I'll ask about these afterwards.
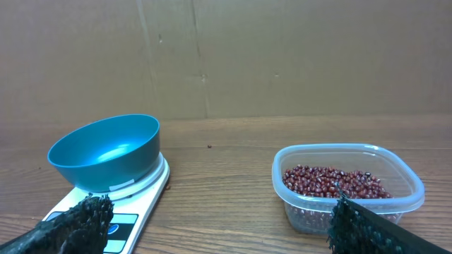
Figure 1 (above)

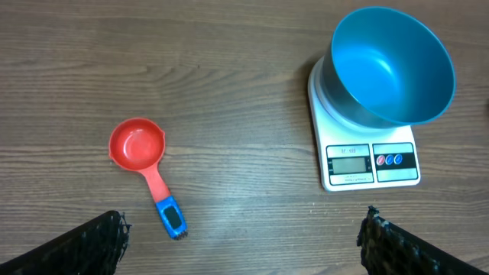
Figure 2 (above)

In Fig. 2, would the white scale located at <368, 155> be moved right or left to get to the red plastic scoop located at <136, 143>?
left
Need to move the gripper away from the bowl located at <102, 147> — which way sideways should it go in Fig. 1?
right
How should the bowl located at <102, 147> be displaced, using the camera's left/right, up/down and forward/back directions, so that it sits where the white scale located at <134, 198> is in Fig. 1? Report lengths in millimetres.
94 mm to the right, 70 mm down, 86 mm back
